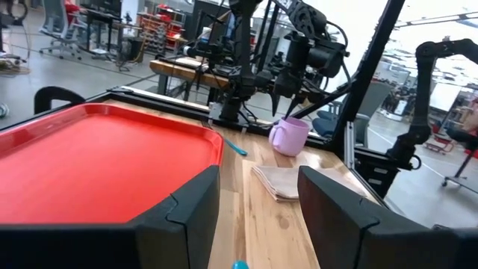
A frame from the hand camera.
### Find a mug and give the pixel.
(288, 134)

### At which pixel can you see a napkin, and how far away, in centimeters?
(280, 181), 50.0cm

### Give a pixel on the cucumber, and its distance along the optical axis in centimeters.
I can't find the cucumber in this picture.

